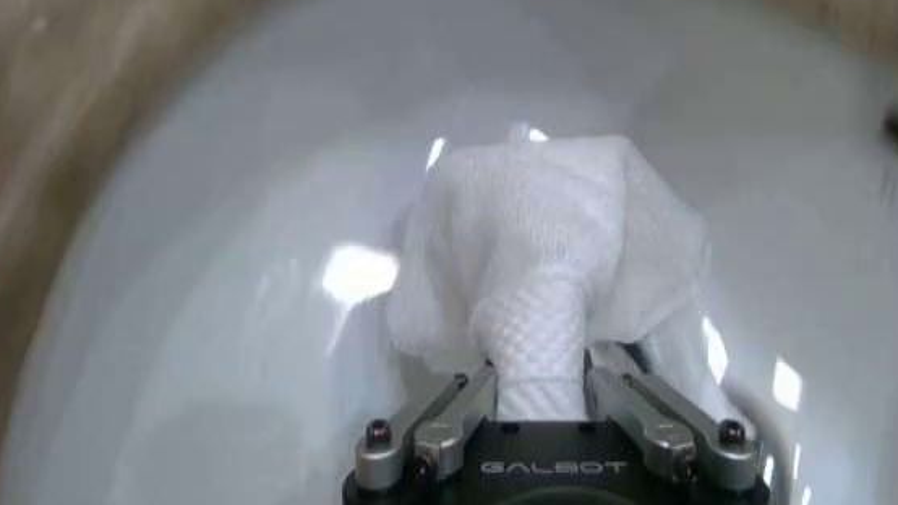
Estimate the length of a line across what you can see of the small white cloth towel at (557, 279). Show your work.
Real size ≈ 12.3 cm
Opposite edges: (397, 279), (699, 279)
Size in the image = 699 - 397 = 302 px
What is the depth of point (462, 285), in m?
0.198
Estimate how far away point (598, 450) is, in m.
0.130
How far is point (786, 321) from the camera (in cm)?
28.6
